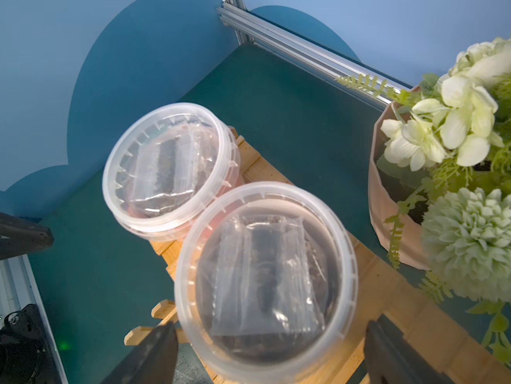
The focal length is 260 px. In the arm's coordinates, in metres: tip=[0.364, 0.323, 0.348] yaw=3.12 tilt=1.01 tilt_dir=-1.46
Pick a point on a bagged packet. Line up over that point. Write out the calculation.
Bagged packet: at (264, 276)
Going straight down, the gripper lands at: (267, 341)
Gap right in the image ~ 0.001 m
Gap up in the image ~ 0.020 m
Image right, in the arm's axes = (cos(yaw), sin(yaw)) = (cos(3.12), sin(3.12)) = (-1.000, 0.022)
Image up, in the arm's axes = (-sin(yaw), cos(yaw)) = (-0.022, -1.000)
Move = gap right * image right + gap up * image up = 0.001 * (-1.000, 0.022) + 0.020 * (-0.022, -1.000) = (-0.001, -0.020) m
Target = tip + move = (0.364, 0.323) + (-0.001, -0.020) = (0.363, 0.303) m
Length of the move = sqrt((-0.001)**2 + (-0.020)**2) = 0.02002 m
Already lined up (within 0.02 m)? 0.02002 >= 0.02, so no
